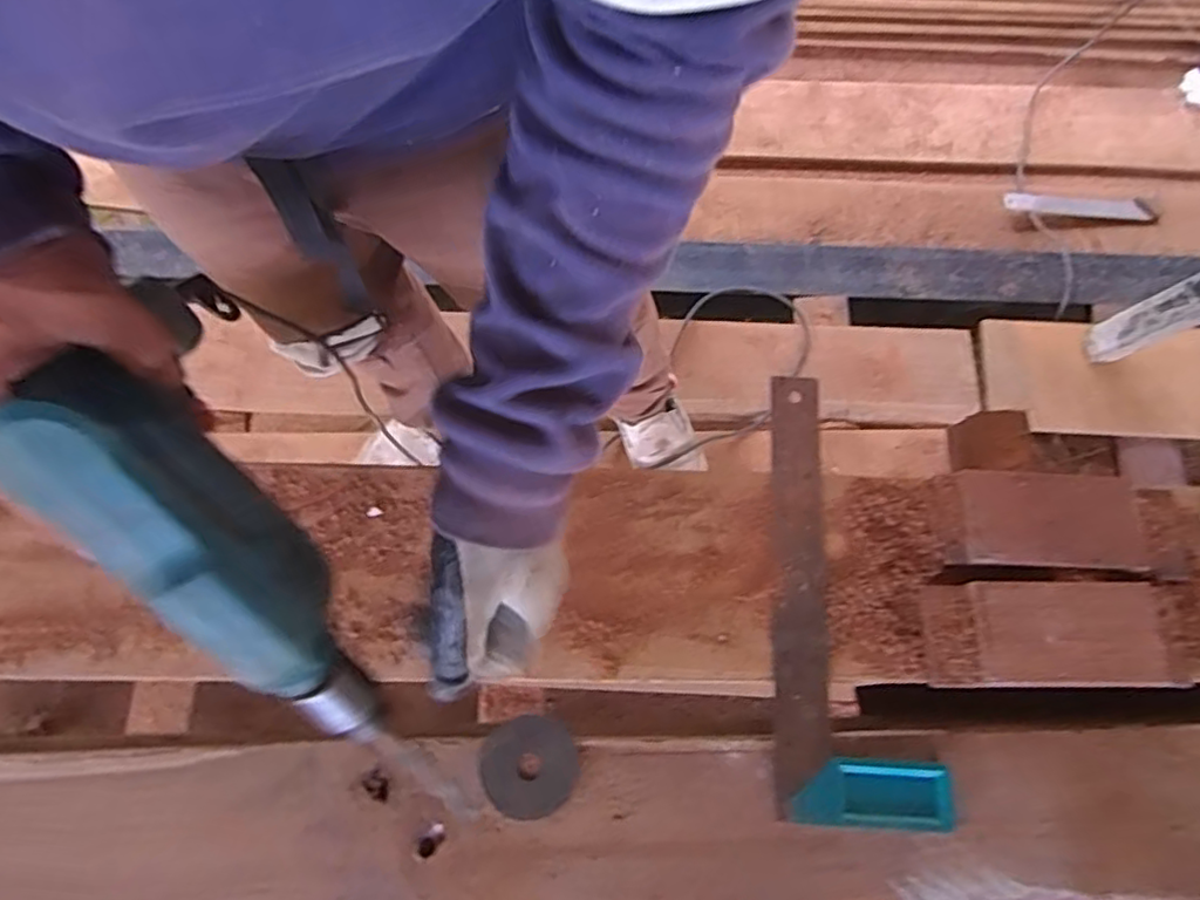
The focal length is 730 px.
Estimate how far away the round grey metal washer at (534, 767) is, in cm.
45.9
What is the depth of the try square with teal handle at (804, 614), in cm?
49.5
